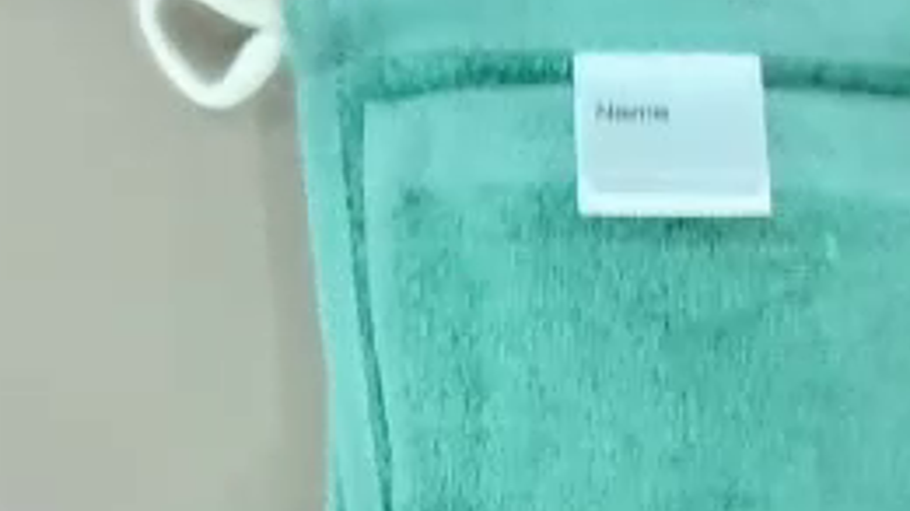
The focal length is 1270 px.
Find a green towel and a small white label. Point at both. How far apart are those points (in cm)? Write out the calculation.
Green towel: at (649, 453), depth ≈ 23.5 cm
Small white label: at (670, 127), depth ≈ 21.4 cm
Difference across the image ≈ 5.9 cm
Depth difference = 23.5 - 21.4 = 2.1 cm
Distance = √(difference across the image² + depth difference²) = √(5.9² + 2.1²) = 6.3 cm
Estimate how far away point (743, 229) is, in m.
0.22
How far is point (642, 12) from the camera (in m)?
0.21
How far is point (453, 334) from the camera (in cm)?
23.0
